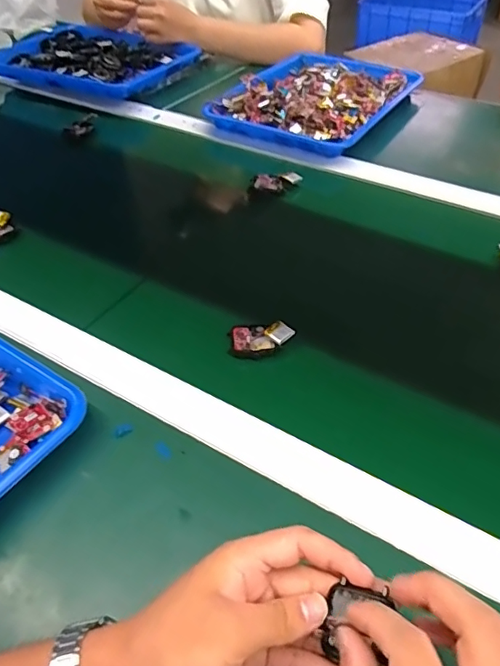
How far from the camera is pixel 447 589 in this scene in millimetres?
236

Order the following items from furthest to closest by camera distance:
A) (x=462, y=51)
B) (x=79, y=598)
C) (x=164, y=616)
1. (x=462, y=51)
2. (x=79, y=598)
3. (x=164, y=616)

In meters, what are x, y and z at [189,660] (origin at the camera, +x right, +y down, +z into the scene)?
(-0.029, 0.156, 0.246)

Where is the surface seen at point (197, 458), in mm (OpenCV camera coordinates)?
(-40, 97, 403)

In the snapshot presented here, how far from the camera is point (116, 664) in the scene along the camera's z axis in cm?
25.7

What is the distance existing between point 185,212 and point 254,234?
19.3 centimetres

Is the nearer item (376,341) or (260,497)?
(260,497)

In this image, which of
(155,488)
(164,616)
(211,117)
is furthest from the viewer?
(211,117)

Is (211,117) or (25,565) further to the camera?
(211,117)

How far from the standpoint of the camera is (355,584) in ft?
0.895

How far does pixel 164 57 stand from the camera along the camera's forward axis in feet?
2.918

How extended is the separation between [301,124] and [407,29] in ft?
6.383

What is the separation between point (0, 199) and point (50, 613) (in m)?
1.276

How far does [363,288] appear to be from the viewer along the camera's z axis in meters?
1.260

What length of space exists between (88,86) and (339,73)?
399 mm

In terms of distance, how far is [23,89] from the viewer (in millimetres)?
933

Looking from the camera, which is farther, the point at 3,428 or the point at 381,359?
the point at 381,359

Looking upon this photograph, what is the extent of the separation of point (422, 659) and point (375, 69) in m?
0.868

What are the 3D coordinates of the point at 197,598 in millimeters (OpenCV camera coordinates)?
(-27, 137, 266)

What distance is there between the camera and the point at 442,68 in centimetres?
199.5

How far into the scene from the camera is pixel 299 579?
28.9cm

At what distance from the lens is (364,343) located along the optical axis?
131.9 centimetres

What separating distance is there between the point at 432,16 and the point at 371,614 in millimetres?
2609
